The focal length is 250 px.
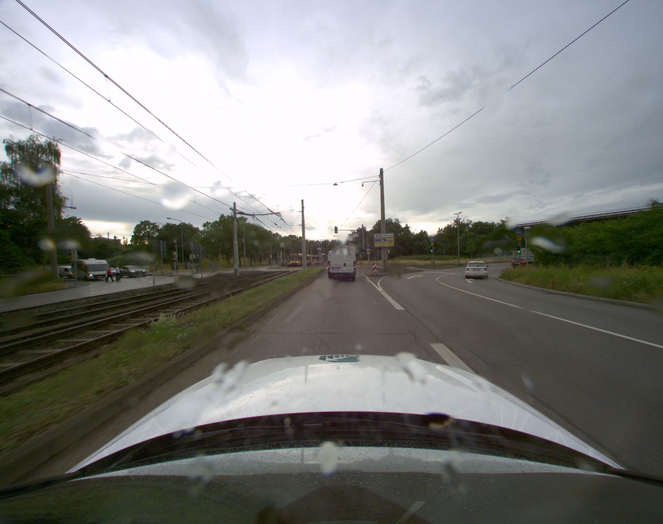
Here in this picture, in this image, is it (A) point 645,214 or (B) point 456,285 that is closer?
(B) point 456,285

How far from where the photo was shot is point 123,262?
73.4m

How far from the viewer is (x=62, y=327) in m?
6.33

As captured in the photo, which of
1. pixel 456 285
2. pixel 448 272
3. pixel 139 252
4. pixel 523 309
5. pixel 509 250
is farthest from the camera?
pixel 139 252

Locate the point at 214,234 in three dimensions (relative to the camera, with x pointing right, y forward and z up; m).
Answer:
(-34.84, 71.10, 7.40)

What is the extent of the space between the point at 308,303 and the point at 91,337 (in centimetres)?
543

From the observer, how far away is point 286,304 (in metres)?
8.41

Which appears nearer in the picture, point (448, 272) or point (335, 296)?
point (335, 296)

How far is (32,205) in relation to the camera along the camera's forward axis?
29939mm

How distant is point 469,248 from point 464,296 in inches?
1970

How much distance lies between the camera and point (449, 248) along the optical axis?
6161 centimetres

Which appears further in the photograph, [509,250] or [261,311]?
[509,250]

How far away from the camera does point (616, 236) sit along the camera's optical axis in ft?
54.8

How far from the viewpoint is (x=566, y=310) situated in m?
7.09

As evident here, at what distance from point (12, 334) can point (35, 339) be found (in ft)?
6.30

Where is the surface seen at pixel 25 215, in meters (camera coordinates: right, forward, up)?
(-37.70, 30.07, 5.39)

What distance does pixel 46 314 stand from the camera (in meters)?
8.32

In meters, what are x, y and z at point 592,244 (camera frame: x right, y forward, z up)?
(21.36, 20.65, 1.30)

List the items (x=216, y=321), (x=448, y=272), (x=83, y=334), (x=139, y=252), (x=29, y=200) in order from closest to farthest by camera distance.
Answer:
(x=216, y=321), (x=83, y=334), (x=448, y=272), (x=29, y=200), (x=139, y=252)

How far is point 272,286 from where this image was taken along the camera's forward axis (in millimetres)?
11989

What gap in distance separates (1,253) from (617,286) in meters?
49.1

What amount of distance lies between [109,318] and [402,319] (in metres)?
8.05

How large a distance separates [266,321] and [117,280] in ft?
110
